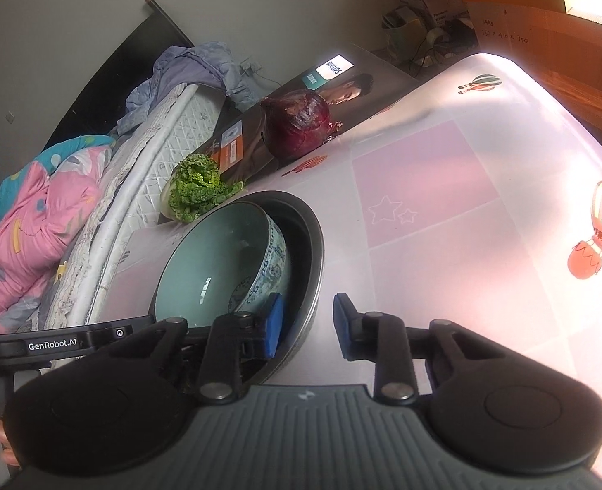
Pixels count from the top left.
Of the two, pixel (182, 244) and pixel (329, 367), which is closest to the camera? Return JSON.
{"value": "pixel (329, 367)"}
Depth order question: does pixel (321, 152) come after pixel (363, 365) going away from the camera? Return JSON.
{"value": true}
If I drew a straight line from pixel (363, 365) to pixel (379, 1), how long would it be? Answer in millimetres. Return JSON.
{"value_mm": 1637}
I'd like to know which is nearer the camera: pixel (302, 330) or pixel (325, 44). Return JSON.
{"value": "pixel (302, 330)"}
